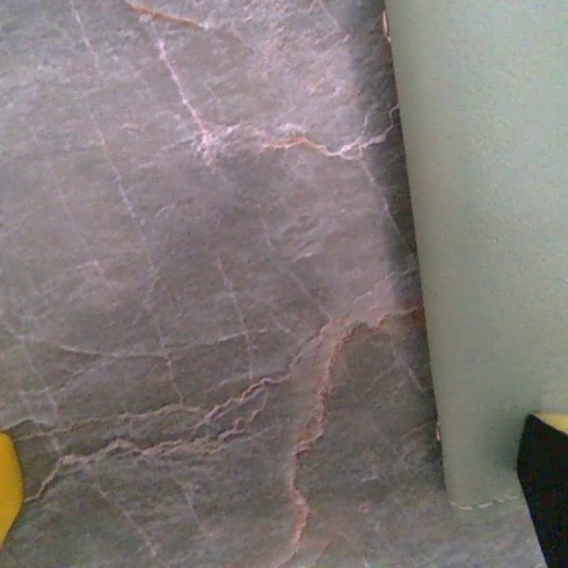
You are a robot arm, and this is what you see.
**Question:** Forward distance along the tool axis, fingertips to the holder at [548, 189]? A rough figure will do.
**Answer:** Something like 0.01 meters.

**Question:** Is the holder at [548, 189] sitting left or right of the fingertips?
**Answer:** Right, I think.

